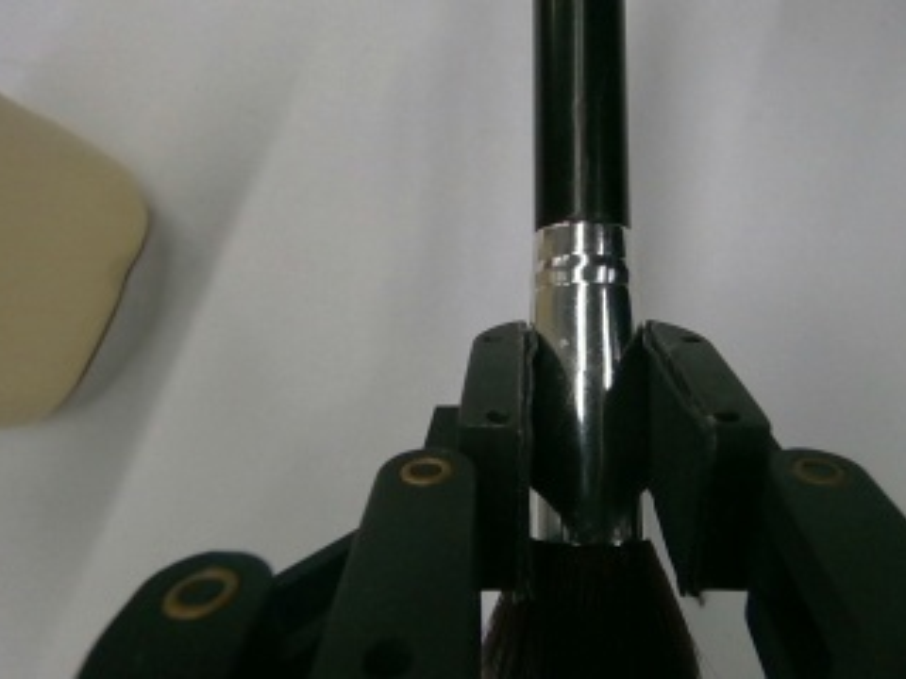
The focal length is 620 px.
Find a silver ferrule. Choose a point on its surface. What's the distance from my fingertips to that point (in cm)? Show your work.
Where the fingertips would meet: pixel (576, 379), depth ≈ 11.4 cm
Silver ferrule: pixel (578, 289), depth ≈ 8.4 cm
Forward = object depth - fingertip depth = 8.4 - 11.4 = -3.0 cm
Right of the fingertips ≈ -0.2 cm
Down from the fingertips ≈ -1.4 cm
Distance = sqrt(forward^2 + right^2 + down^2) = sqrt((-3.0)^2 + (-0.2)^2 + (-1.4)^2) = 3.3 cm
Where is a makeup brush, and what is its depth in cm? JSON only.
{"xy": [587, 623], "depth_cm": 7.6}
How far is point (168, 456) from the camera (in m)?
0.18
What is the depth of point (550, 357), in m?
0.09
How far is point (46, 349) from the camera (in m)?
0.17
